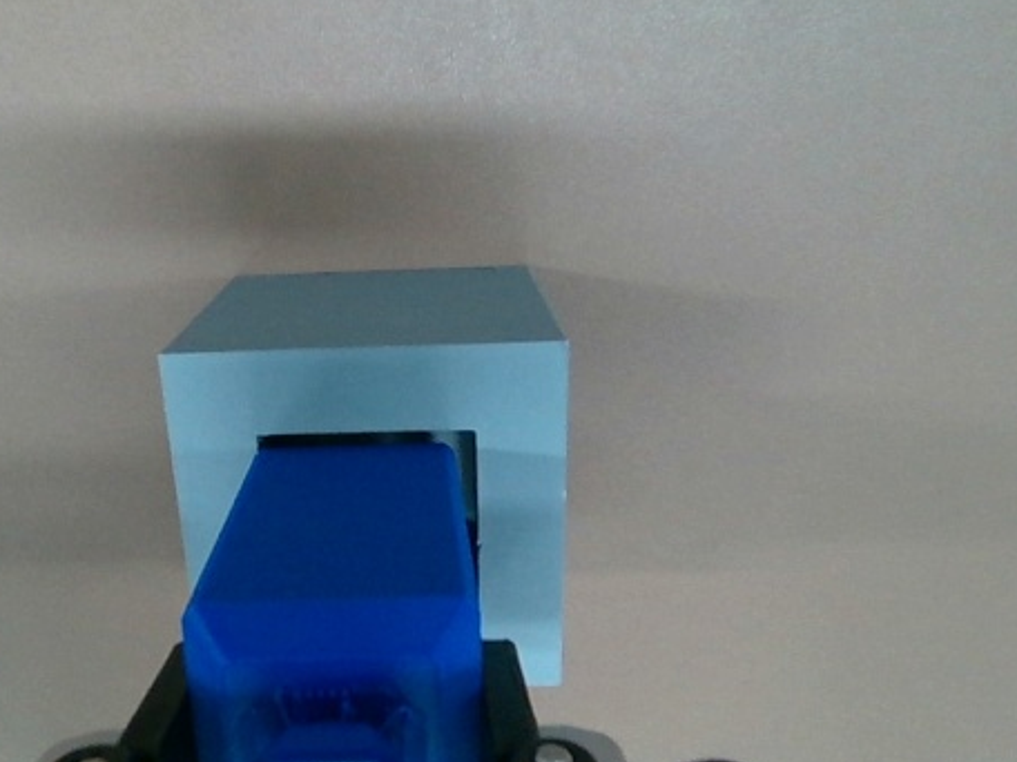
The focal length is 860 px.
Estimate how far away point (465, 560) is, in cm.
14.8
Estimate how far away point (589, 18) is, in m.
0.24
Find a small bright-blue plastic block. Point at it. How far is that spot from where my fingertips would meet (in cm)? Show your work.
Where the fingertips would meet: pixel (350, 661), depth ~ 15.5 cm
Small bright-blue plastic block: pixel (333, 611), depth ~ 13.6 cm
Forward = object depth - fingertip depth = 13.6 - 15.5 = -1.9 cm
Right of the fingertips ~ -0.2 cm
Down from the fingertips ~ -1.5 cm
Distance = sqrt(forward**2 + right**2 + down**2) = sqrt((-1.9)**2 + (-0.2)**2 + (-1.5)**2) = 2.4 cm
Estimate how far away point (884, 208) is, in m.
0.25
